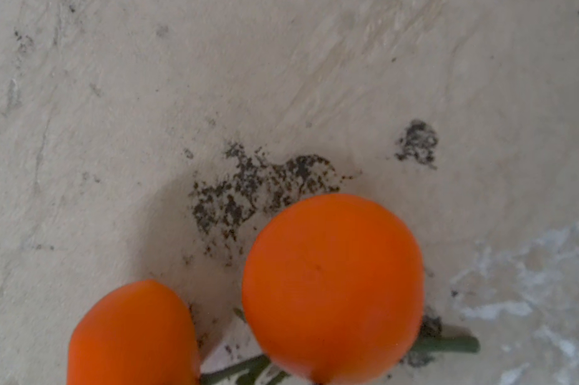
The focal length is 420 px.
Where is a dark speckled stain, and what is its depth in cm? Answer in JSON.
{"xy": [264, 185], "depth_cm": 13.1}
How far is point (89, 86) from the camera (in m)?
0.151
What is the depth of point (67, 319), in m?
0.146
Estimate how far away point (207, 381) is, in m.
0.129
